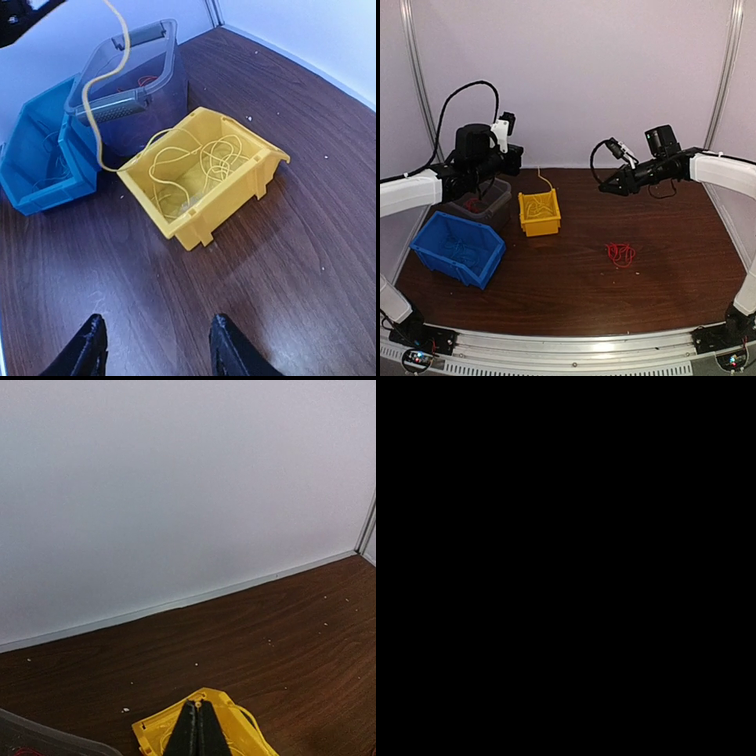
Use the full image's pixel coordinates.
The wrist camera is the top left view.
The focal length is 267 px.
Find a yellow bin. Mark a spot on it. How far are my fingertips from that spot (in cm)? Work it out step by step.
Where the fingertips would meet: at (158, 328), depth ~ 9.2 cm
Yellow bin: at (213, 215), depth ~ 28.3 cm
Ahead = object depth - fingertip depth = 28.3 - 9.2 = 19.1 cm
Right of the fingertips ~ 6.2 cm
Down from the fingertips ~ -2.3 cm
Straight-line distance = sqrt(ahead**2 + right**2 + down**2) = sqrt(19.1**2 + 6.2**2 + (-2.3)**2) = 20.2 cm
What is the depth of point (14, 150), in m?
0.44
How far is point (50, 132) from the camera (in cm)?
55.0
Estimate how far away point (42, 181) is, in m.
0.49
